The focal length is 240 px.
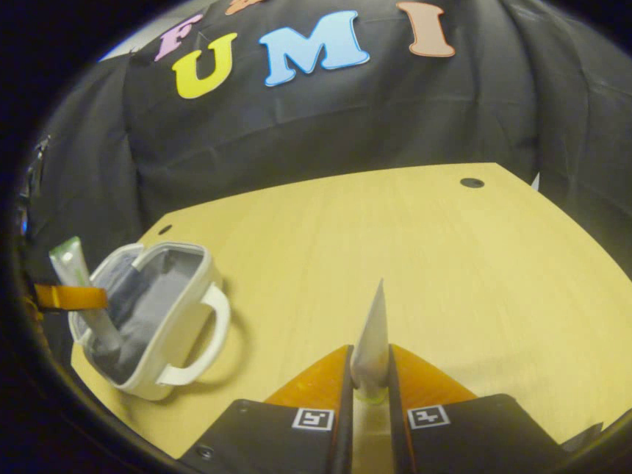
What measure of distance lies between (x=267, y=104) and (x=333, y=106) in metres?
0.222

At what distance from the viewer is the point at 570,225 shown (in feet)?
0.742

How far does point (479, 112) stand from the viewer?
50.0 cm

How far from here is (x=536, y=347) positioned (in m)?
0.137

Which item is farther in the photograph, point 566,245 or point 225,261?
point 225,261

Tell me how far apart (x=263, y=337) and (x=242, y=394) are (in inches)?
3.47

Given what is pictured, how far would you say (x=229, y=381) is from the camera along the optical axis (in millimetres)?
216

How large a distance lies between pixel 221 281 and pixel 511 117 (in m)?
0.892

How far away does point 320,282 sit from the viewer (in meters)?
0.318

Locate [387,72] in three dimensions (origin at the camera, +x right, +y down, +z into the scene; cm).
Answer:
(17.2, -56.4, 51.7)

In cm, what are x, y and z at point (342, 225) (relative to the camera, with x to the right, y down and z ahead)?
(4.6, -2.2, 41.7)

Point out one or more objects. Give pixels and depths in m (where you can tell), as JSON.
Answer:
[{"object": "pale tube", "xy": [372, 339]}, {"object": "table", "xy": [484, 269], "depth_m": 0.250}]

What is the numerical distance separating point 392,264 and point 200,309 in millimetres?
266

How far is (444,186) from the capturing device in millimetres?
450

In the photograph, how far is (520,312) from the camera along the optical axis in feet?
0.595

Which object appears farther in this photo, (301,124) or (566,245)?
(301,124)

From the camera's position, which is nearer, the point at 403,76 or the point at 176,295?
the point at 176,295

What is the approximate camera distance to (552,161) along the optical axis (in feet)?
1.293
